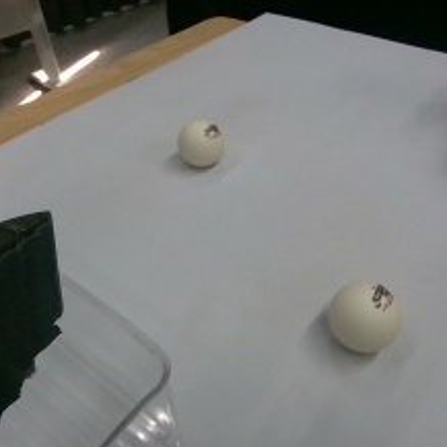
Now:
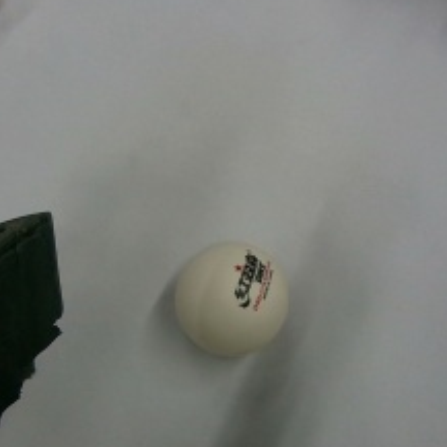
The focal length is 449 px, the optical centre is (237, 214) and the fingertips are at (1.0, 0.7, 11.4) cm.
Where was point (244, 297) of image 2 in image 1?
[377, 301]
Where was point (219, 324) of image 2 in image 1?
[361, 321]
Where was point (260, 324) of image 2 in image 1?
[386, 323]
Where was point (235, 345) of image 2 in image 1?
[369, 336]
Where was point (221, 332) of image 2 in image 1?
[361, 325]
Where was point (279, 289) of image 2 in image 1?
[398, 306]
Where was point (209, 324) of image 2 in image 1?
[353, 323]
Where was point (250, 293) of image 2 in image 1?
[381, 300]
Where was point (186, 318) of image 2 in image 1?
[336, 321]
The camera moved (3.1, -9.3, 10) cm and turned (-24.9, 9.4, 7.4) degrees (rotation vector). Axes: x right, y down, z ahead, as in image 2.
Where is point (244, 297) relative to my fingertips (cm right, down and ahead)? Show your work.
Match in image 1: (377, 301)
Lens distortion: small
Corrected for the turn = (377, 301) rotated by (24.9, -9.4, -7.4) degrees = (297, 89)
Parallax in y = 89 − 297 = -208 px
Pixels from centre = 89 − 214 = -125 px
Depth = (focal length × move down − pixels from centre × move ahead) / parallax = (449 × (-9.3) − (-125) × 10) / (-208) = (-4175.7 − (-1250)) / (-208) = -2925.7 / (-208) = 14.1 cm
Right of the camera = (x − centre x) × depth / focal length = (244 − 237) × 14.1 / 449 = 0.2 cm
Down from the camera = (y − centre y) × depth / focal length = (297 − 214) × 14.1 / 449 = 2.6 cm
Offset = (right, down, depth) − fingertips = (0.2, 2.6, 14.1) − (1.0, 0.7, 11.4) = (-0.8, 1.9, 2.7) cm
Would closing now pinch that exact spot? no
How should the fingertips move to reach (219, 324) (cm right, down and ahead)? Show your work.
Match in image 1: (361, 321)
Lens distortion: small
Corrected for the turn = (361, 321) rotated by (24.9, -9.4, -7.4) degrees = (283, 111)
Parallax in y = 111 − 324 = -213 px
Pixels from centre = 111 − 214 = -103 px
Depth = (focal length × move down − pixels from centre × move ahead) / parallax = (449 × (-9.3) − (-103) × 10) / (-213) = (-4175.7 − (-1030)) / (-213) = -3145.7 / (-213) = 14.8 cm
Right of the camera = (x − centre x) × depth / focal length = (219 − 237) × 14.8 / 449 = -0.6 cm
Down from the camera = (y − centre y) × depth / focal length = (324 − 214) × 14.8 / 449 = 3.6 cm
Offset = (right, down, depth) − fingertips = (-0.6, 3.6, 14.8) − (1.0, 0.7, 11.4) = (-1.6, 2.9, 3.4) cm
Would closing now pinch that exact spot? no
